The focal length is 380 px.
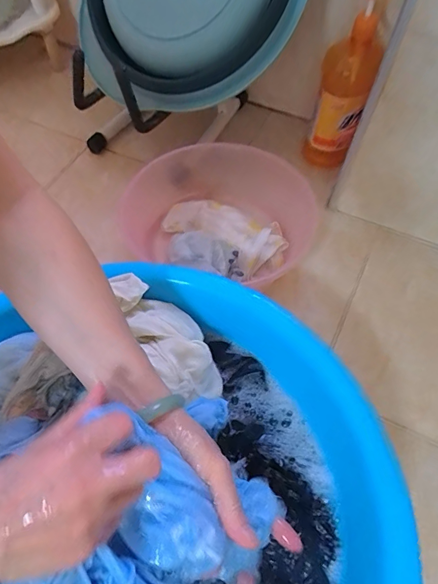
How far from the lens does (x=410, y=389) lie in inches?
20.93

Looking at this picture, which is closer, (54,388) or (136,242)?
(54,388)

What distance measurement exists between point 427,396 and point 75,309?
19.11 inches

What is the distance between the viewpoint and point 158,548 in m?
0.26

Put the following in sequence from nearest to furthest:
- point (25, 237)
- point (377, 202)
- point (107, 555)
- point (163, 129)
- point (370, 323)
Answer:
point (107, 555) < point (25, 237) < point (370, 323) < point (377, 202) < point (163, 129)

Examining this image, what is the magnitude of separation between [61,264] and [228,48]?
1.598 feet

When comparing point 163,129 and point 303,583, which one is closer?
point 303,583

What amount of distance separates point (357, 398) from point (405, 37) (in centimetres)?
43.3

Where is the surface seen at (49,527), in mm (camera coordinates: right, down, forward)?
(-98, 136, 204)

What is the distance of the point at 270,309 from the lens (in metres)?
0.41

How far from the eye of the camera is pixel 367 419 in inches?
13.60

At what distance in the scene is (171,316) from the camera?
0.43m

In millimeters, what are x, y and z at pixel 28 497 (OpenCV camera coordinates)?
(-111, 120, 206)

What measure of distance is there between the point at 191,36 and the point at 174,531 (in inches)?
26.34

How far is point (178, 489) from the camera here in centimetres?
27.6

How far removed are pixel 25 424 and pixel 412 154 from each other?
642mm

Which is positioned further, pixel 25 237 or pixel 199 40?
pixel 199 40

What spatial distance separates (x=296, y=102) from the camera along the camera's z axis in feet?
2.69

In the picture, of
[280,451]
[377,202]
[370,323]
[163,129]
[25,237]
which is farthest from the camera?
[163,129]

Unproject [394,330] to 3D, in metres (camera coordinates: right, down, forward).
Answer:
(0.268, 0.062, 0.583)

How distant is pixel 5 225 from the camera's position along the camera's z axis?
11.05 inches

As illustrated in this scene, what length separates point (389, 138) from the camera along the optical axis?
0.61 m

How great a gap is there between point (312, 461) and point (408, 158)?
0.49 meters
